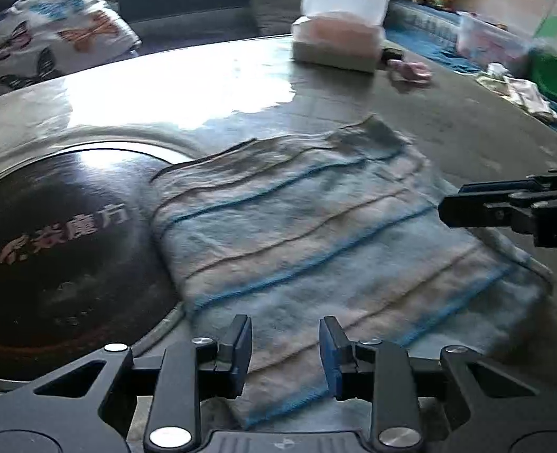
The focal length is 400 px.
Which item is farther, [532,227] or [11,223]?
[11,223]

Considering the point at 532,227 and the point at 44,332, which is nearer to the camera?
the point at 532,227

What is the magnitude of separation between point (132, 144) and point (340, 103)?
0.752ft

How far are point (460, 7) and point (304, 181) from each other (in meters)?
2.241

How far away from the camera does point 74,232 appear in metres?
0.254

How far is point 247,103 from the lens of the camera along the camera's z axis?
408 mm

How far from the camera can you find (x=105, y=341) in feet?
0.640

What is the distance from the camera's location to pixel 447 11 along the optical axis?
73.87 inches

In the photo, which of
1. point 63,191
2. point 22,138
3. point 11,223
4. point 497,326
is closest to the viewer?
point 497,326

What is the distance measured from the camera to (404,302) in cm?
19.7

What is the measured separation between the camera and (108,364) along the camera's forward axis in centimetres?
8.6

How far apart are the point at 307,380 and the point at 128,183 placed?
0.681ft

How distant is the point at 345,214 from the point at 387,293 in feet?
0.191

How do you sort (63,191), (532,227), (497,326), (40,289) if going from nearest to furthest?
(532,227) < (497,326) < (40,289) < (63,191)

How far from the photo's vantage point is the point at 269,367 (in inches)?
7.00

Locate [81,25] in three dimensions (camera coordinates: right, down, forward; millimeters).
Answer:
(-742, -755, 1206)

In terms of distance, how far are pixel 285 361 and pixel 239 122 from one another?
0.843ft

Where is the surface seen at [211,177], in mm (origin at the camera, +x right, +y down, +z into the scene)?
(-46, -33, 263)

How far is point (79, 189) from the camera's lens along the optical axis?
0.944 feet

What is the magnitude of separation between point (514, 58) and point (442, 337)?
1.830m

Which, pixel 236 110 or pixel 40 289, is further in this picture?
pixel 236 110

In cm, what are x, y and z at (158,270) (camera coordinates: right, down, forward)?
(-7.4, 2.7, 23.4)

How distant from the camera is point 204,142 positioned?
1.119 feet
